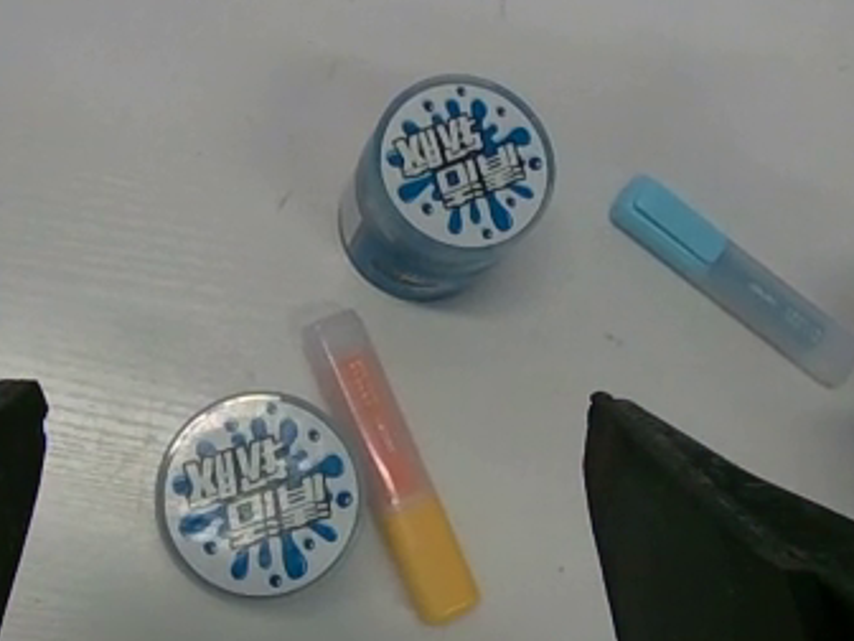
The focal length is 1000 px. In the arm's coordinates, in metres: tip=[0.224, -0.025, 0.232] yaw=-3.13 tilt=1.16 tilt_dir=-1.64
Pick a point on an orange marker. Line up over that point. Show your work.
Orange marker: at (413, 520)
Where the gripper would land: (236, 490)
Gap right in the picture ≈ 0.066 m
Gap up in the picture ≈ -0.005 m
Picture right, in the arm's axes = (cos(yaw), sin(yaw)) = (cos(-3.13), sin(-3.13)) = (-1.000, -0.012)
Picture up, in the arm's axes = (-sin(yaw), cos(yaw)) = (0.012, -1.000)
Move = gap right × picture right + gap up × picture up = 0.066 × (-1.000, -0.012) + (-0.005) × (0.012, -1.000) = (-0.066, 0.004) m
Target = tip + move = (0.224, -0.025) + (-0.066, 0.004) = (0.158, -0.021) m
Length of the move = √((-0.066)² + 0.004²) = 0.066 m
Lined up before moving (within 0.02 m)? 0.066 ≥ 0.02, so no
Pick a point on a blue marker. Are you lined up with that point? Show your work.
Blue marker: at (649, 212)
Where the gripper would land: (236, 490)
Gap right in the picture ≈ 0.164 m
Gap up in the picture ≈ 0.117 m
Picture right, in the arm's axes = (cos(yaw), sin(yaw)) = (cos(-3.13), sin(-3.13)) = (-1.000, -0.012)
Picture up, in the arm's axes = (-sin(yaw), cos(yaw)) = (0.012, -1.000)
Move = gap right × picture right + gap up × picture up = 0.164 × (-1.000, -0.012) + 0.117 × (0.012, -1.000) = (-0.163, -0.119) m
Target = tip + move = (0.224, -0.025) + (-0.163, -0.119) = (0.061, -0.144) m
Length of the move = √((-0.163)² + (-0.119)²) = 0.202 m
Lined up (within 0.02 m)? 0.202 ≥ 0.02, so no
